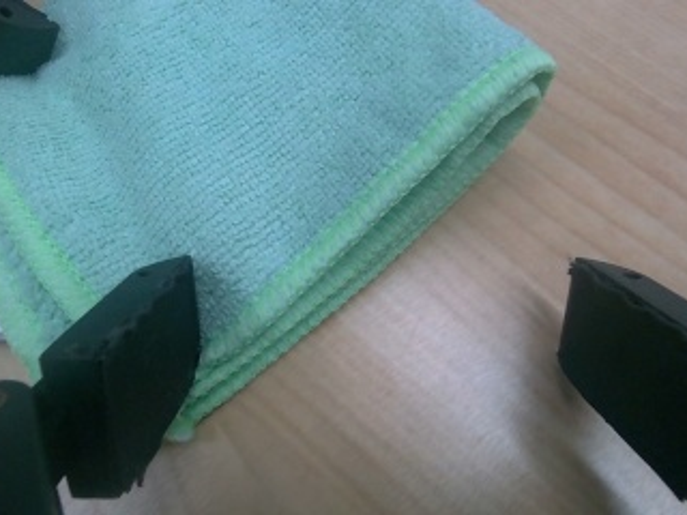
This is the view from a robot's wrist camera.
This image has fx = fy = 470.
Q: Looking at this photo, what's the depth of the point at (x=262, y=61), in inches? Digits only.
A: 4
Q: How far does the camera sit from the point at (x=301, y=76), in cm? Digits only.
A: 10
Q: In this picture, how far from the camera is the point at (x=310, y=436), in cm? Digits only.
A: 10
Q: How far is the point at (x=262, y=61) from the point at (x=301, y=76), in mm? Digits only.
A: 10
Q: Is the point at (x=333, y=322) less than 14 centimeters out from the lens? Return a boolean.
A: True
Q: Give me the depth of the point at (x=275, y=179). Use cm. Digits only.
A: 9
